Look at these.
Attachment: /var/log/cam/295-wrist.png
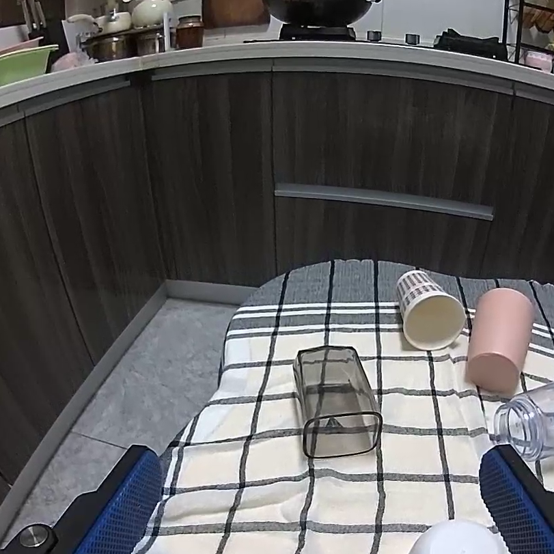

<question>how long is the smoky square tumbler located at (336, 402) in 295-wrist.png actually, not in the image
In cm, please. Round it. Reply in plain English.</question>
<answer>The longest visible dimension of the smoky square tumbler located at (336, 402) in 295-wrist.png is 10 cm.</answer>
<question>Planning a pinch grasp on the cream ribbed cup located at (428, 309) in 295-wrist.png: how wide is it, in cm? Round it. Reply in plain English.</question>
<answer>Width-wise, the cream ribbed cup located at (428, 309) in 295-wrist.png comes in at 9 cm.</answer>
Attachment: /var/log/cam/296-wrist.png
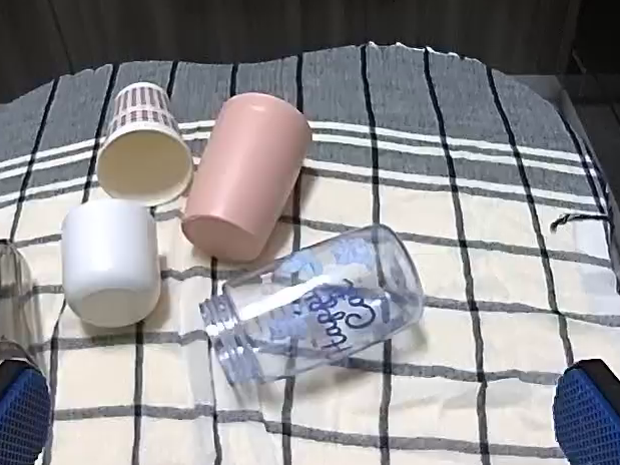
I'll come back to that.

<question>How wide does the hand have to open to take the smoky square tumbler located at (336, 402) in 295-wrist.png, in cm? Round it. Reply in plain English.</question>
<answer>The smoky square tumbler located at (336, 402) in 295-wrist.png measures 7 cm across.</answer>
